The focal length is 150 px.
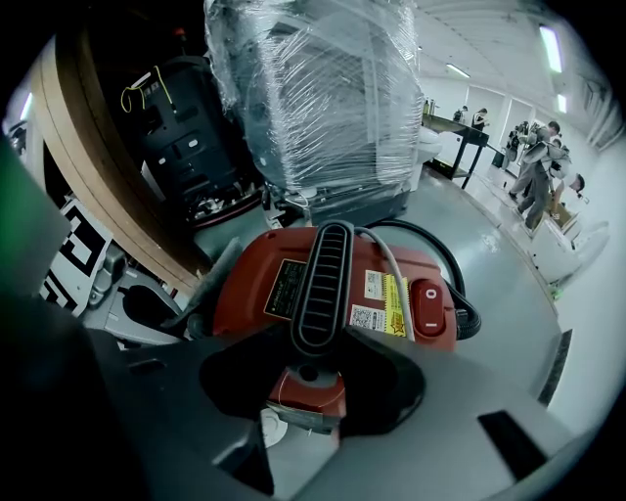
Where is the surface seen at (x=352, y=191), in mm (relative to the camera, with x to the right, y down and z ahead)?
(145, -231, 522)

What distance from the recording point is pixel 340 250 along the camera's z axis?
110mm

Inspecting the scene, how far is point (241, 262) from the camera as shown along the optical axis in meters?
0.155

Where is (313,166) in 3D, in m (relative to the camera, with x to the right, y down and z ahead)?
(-0.001, -0.263, 0.415)

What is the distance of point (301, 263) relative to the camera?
145 mm

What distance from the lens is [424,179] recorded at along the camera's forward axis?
105.8 cm

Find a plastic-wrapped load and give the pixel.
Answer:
(322,99)

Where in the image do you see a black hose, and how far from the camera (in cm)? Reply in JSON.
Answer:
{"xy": [447, 256], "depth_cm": 58.6}

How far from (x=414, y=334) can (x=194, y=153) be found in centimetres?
107.7

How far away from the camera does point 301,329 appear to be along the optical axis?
0.086m

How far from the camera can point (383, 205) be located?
0.640 m

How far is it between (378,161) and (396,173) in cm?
12.8

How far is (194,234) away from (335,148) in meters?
1.057

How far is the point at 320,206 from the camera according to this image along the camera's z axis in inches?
21.04

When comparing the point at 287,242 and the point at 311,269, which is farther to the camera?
the point at 287,242

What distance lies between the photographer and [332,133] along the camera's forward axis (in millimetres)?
349

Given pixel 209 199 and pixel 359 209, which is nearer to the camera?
pixel 359 209

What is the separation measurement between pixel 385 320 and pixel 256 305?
113 millimetres

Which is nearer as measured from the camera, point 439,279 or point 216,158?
point 439,279
